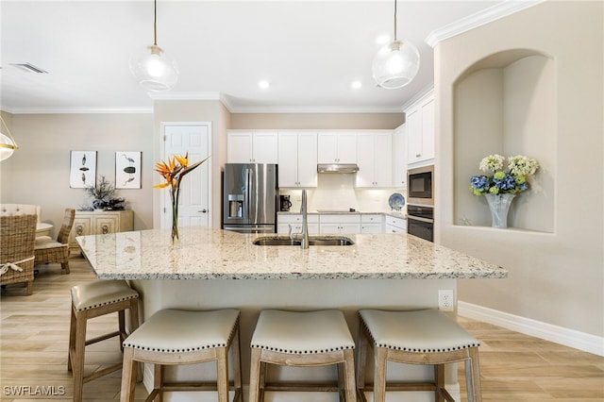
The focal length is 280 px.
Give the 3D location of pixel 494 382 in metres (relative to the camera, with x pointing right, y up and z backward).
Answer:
(1.24, -1.17, -1.78)

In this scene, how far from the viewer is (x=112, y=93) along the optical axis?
4.33 metres

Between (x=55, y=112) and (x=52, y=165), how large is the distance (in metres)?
0.98

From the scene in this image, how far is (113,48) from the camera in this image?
116 inches

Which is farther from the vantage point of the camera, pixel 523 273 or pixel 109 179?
pixel 109 179

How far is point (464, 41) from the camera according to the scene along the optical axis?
8.58ft

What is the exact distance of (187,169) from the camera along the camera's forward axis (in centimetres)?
171

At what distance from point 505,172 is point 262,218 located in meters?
3.04

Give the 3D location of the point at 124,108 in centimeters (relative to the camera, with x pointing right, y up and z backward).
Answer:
(-325, 168, -504)

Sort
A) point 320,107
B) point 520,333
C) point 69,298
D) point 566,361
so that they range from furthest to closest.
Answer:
point 320,107
point 69,298
point 520,333
point 566,361

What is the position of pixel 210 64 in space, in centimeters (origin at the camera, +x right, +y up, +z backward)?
(-109, 164, -331)

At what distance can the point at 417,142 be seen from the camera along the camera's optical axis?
3.46 meters

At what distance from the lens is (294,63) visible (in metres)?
3.28

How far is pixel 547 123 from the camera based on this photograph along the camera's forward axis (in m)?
2.43

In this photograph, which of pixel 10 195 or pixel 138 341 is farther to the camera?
pixel 10 195

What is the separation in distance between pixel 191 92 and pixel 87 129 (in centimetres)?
253

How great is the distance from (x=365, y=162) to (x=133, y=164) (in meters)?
4.21

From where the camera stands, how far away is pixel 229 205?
424cm

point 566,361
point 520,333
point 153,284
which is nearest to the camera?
point 153,284

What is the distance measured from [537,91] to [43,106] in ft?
23.7

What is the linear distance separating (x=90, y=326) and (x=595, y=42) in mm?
4777

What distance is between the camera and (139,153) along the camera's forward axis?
5094mm

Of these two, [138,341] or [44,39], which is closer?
[138,341]
